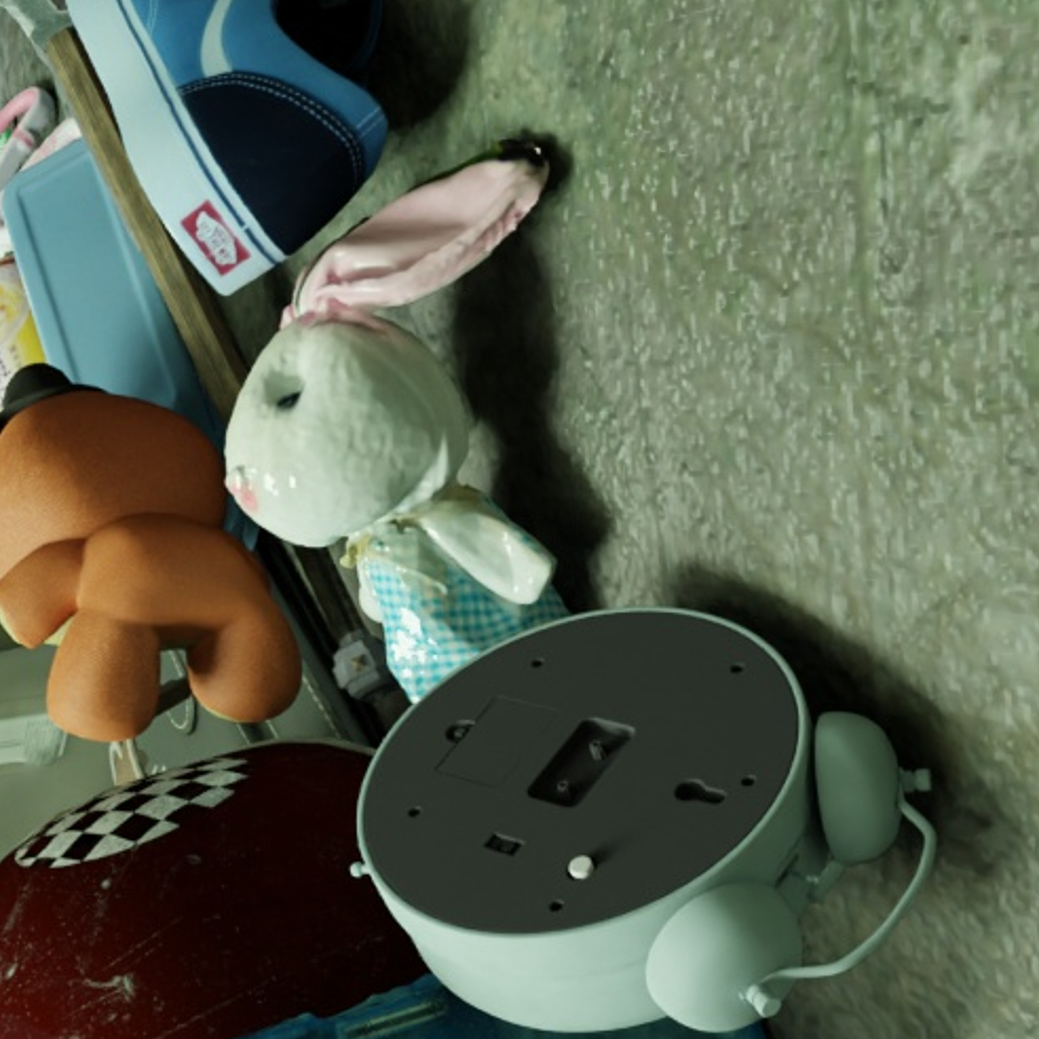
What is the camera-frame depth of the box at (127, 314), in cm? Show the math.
Opposite edges: (62, 147), (216, 452)
Physical size parallel to the image plane ≈ 14.7 cm
Apparent size = √((216 - 62)² + (452 - 147)²) = 342 px
Focal length ≈ 1940 px
Depth = focal length · physical size / apparent size = 1940 · 14.7 / 342 = 83.4 cm
